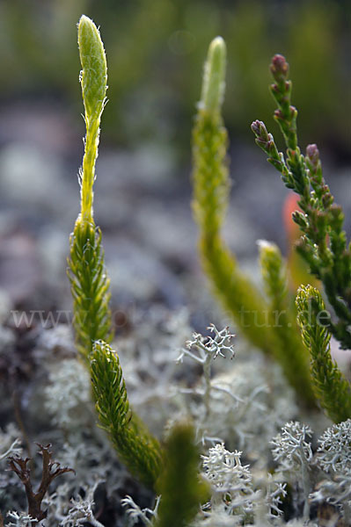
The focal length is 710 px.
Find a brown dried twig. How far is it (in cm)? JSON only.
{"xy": [45, 481], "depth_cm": 14.1}
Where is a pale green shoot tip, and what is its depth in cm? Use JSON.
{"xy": [91, 67], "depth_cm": 13.8}
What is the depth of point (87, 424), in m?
0.17
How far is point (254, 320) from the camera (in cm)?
19.2
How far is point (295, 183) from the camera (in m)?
0.14
